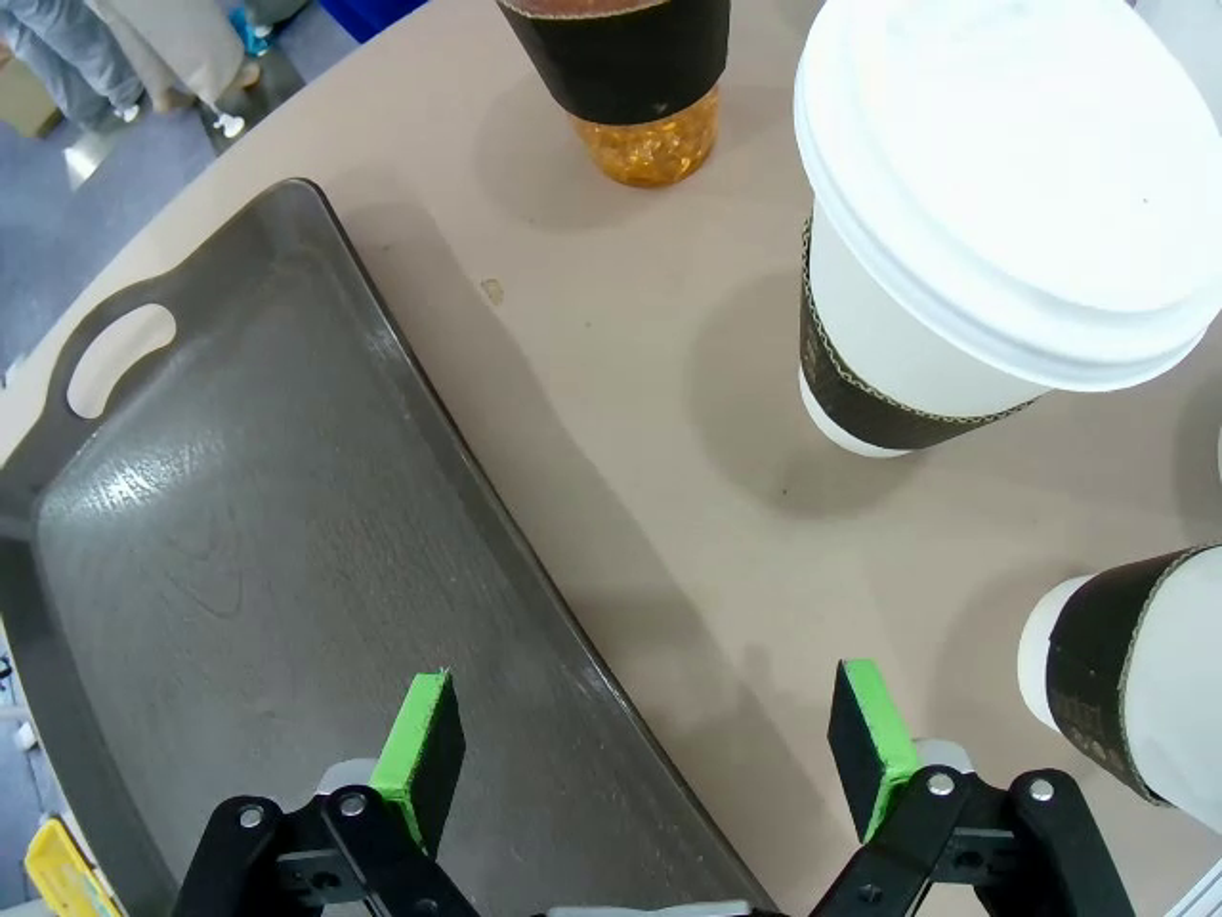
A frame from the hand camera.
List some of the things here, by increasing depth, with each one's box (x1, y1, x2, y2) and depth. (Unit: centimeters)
- white paper cup: [794, 0, 1222, 457], 8.2 cm
- white paper cup: [1018, 546, 1222, 833], 12.8 cm
- amber plastic cup: [498, 0, 724, 187], 24.6 cm
- dark gray serving tray: [0, 180, 768, 917], 27.3 cm

